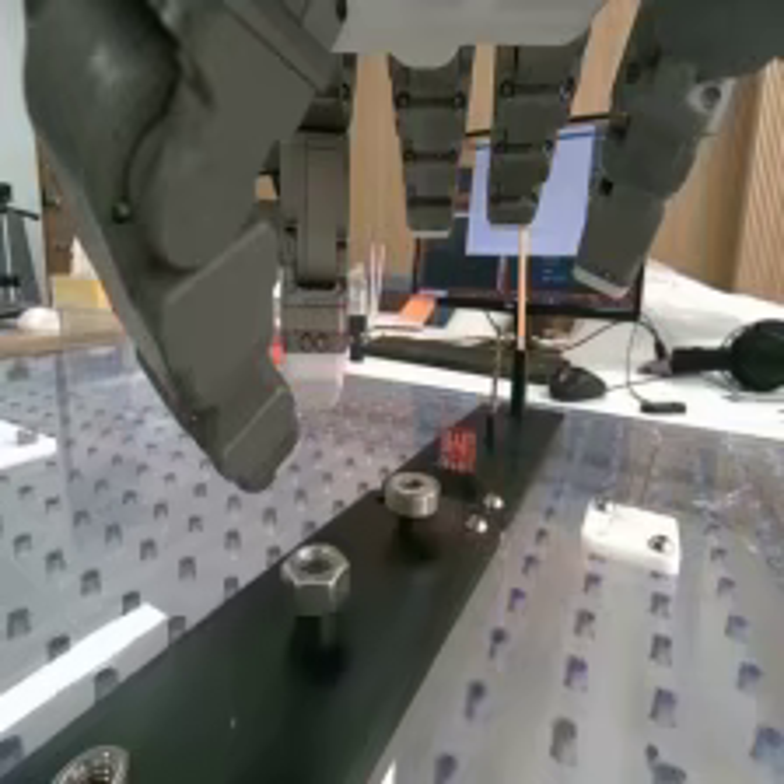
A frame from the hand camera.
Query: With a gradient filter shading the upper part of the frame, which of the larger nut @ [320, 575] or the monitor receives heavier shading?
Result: the monitor
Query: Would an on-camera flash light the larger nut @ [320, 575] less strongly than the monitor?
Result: no
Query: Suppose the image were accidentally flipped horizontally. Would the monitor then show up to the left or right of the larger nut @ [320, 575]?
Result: left
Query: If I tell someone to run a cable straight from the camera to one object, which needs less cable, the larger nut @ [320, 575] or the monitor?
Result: the larger nut
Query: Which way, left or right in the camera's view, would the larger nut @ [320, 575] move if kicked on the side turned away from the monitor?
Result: right
